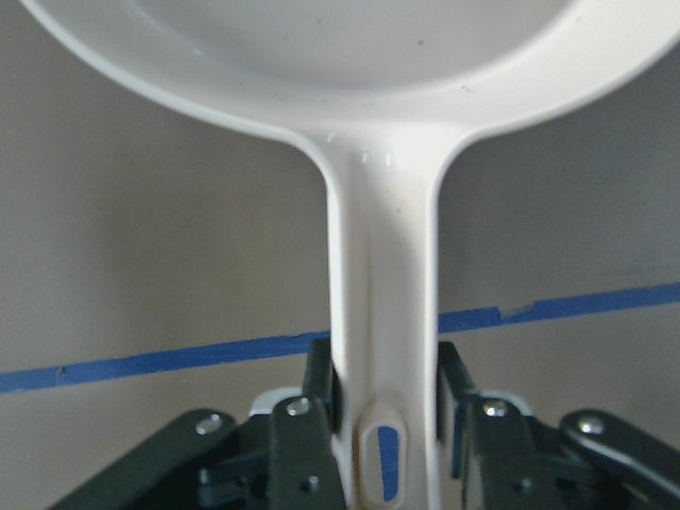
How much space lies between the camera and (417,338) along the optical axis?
0.141m

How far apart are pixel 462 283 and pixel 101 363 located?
153mm

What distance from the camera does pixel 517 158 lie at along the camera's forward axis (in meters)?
0.198

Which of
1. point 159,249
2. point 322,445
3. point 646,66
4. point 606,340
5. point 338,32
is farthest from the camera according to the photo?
point 606,340

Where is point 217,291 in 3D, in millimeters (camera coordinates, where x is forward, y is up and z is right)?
(199, -15, -52)

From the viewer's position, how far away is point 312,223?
0.196 m

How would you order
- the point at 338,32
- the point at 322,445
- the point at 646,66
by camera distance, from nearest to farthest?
the point at 322,445 < the point at 646,66 < the point at 338,32

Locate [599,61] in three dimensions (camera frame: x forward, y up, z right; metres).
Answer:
(0.148, 0.058, 0.077)

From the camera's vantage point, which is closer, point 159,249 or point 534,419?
point 534,419

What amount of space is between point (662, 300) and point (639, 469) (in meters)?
0.156

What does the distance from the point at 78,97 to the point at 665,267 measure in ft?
0.813

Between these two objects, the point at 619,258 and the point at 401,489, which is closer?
the point at 401,489

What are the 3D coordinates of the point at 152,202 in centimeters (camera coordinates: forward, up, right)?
(18.9, 2.0, -7.4)

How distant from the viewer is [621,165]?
0.665 ft

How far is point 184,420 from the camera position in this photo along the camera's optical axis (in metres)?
0.101

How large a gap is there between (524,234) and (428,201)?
8.6 centimetres

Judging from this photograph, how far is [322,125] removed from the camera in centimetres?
14.2

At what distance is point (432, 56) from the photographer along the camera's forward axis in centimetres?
17.4

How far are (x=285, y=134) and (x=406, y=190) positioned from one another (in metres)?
0.038

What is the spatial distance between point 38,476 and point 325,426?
0.596 ft

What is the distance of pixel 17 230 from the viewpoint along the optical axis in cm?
18.5

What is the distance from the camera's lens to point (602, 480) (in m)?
0.097

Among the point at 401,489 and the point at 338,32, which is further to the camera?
the point at 338,32
